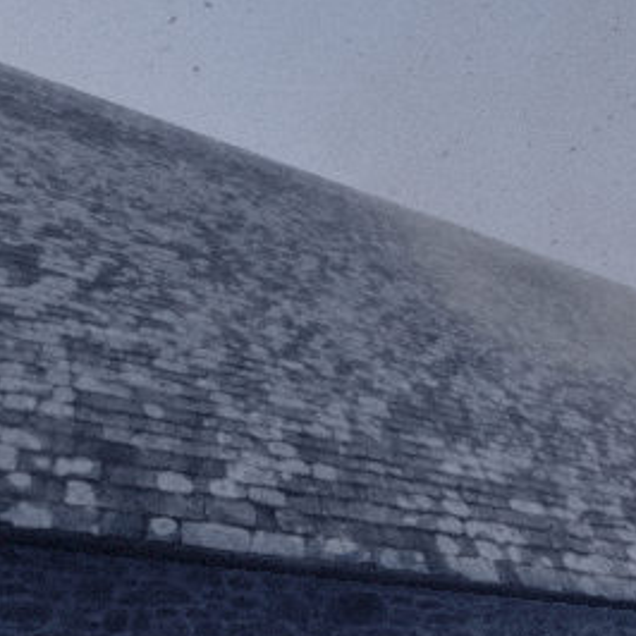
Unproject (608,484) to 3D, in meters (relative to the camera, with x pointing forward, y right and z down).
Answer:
(10.92, 4.40, 2.50)

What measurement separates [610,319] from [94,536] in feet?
40.5

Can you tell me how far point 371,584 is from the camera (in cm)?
804

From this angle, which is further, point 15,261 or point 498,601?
point 15,261

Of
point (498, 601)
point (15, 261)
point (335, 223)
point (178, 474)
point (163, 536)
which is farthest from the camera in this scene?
point (335, 223)

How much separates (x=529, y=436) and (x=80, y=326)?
6366 mm

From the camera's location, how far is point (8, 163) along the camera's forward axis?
38.2 feet

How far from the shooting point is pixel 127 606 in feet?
23.4

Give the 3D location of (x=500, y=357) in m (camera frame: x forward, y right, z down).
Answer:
(12.61, 3.08, 0.69)

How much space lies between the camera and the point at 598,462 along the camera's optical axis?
37.0ft

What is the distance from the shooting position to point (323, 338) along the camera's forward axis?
11.0 meters

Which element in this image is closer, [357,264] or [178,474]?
[178,474]

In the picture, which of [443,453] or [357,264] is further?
[357,264]

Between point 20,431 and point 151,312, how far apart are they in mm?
2708

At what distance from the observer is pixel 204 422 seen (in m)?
8.71

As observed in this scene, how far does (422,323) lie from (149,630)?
687cm

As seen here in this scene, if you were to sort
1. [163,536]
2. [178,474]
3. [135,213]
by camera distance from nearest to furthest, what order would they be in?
[163,536], [178,474], [135,213]

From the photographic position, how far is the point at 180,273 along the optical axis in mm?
10961

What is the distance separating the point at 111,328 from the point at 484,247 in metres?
9.19

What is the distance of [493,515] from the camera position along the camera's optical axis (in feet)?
30.6

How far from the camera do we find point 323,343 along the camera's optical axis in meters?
10.9

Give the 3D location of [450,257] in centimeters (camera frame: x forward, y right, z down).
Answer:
(1519, 264, -111)

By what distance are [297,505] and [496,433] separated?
3.84m
